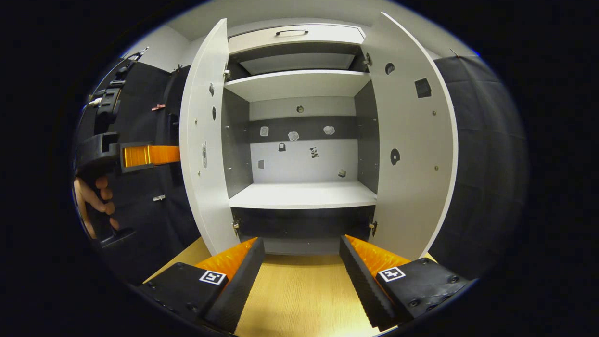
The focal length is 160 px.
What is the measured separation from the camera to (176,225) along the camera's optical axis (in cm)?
71.5

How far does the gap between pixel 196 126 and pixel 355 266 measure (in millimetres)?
430

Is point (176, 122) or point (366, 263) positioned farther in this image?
point (176, 122)

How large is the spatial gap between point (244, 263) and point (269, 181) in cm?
68.4

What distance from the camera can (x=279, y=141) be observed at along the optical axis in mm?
727

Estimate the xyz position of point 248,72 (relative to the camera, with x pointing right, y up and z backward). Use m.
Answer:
(-0.263, 0.565, -0.621)

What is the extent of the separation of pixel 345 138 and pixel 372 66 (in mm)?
416

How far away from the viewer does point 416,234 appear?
217 millimetres

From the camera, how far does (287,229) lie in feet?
2.121

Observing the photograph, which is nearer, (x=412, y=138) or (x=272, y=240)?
(x=412, y=138)

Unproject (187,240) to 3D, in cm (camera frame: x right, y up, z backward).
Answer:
(-79.0, -57.4, -75.5)

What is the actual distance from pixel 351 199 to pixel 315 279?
387 mm

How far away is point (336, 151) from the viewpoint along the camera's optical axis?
0.720 meters

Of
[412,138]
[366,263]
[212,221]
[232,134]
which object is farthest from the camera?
[232,134]

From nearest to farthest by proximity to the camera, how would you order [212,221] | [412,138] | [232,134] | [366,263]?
1. [366,263]
2. [412,138]
3. [212,221]
4. [232,134]

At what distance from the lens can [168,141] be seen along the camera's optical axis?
616 mm

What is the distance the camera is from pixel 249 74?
0.641 m

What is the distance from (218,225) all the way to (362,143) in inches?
25.83

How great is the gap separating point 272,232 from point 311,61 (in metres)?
0.915

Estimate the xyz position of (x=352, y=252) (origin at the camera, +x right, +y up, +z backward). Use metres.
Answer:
(0.044, -0.079, -0.104)

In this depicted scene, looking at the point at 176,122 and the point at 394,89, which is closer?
the point at 394,89

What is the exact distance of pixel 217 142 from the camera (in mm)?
434

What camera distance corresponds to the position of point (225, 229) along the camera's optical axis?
1.419ft
